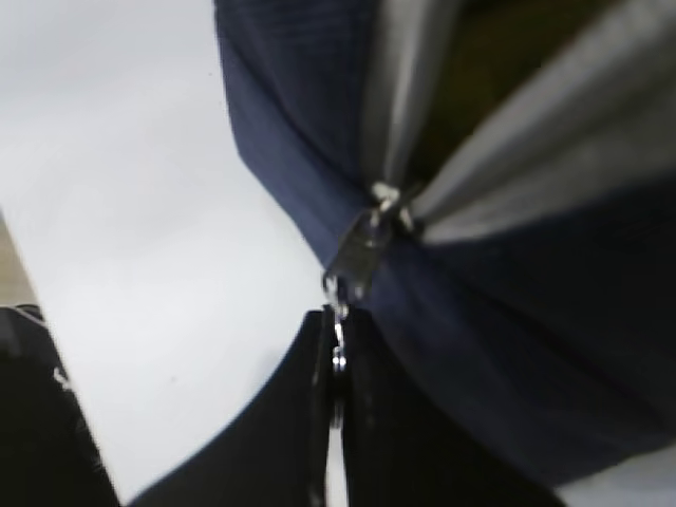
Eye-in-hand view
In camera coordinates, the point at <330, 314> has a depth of 11 cm.
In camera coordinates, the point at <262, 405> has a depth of 8 cm.
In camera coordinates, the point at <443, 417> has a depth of 8 cm.
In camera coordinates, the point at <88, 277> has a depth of 18 cm.
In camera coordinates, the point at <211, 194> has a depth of 20 cm.
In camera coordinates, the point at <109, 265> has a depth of 18 cm.
